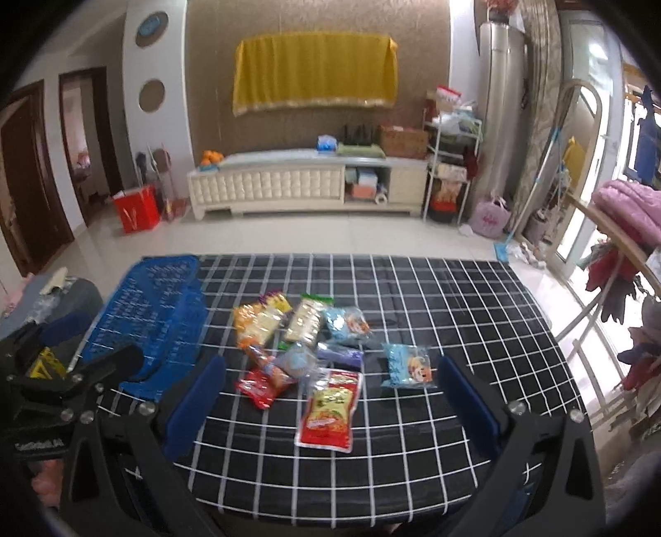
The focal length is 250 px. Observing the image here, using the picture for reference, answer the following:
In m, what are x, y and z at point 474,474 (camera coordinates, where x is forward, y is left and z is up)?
(0.243, -0.208, -0.281)

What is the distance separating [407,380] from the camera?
0.344 meters

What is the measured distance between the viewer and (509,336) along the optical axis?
0.434 meters

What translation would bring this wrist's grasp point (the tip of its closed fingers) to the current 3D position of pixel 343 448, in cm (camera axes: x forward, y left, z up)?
(15.5, -1.4, -18.7)

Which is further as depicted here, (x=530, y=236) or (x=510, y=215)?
(x=530, y=236)

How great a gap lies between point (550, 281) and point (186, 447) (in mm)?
1920

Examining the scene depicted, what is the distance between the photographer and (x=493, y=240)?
5.093 feet

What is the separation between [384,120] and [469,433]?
6.373 ft

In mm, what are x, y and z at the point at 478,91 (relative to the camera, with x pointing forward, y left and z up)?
(1216, -1063, 1372)

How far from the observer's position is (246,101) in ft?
4.475

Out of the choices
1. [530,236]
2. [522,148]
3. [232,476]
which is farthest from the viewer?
[530,236]

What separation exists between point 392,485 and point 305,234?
1.414 metres

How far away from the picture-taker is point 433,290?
545mm

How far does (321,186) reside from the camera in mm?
1587

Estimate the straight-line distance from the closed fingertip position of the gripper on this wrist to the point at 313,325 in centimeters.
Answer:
32.8

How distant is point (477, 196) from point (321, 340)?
1.685m

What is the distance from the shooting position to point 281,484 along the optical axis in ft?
0.817

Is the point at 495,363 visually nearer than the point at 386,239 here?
Yes

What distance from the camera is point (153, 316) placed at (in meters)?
0.438

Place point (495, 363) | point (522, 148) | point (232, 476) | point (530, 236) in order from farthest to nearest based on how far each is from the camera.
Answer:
point (530, 236), point (522, 148), point (495, 363), point (232, 476)

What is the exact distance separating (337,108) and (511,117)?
48.68 inches

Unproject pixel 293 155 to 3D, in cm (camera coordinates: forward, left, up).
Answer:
(151.0, 25.3, 82.2)

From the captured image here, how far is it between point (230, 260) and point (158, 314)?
235 mm

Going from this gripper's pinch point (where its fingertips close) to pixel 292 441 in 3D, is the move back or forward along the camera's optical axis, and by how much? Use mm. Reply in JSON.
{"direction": "forward", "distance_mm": 172}

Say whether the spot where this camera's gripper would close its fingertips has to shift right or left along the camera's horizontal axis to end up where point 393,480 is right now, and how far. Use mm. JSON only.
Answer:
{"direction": "right", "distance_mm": 82}

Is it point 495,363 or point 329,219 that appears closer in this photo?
point 495,363

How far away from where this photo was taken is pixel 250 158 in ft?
5.036
